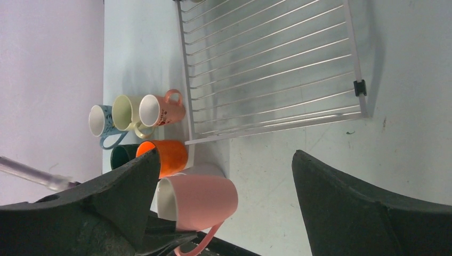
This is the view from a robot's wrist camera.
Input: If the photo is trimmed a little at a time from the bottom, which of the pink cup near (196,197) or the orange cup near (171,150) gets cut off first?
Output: the pink cup
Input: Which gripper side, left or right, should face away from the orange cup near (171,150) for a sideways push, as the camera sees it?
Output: right
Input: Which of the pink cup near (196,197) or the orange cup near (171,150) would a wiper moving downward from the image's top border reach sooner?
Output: the orange cup
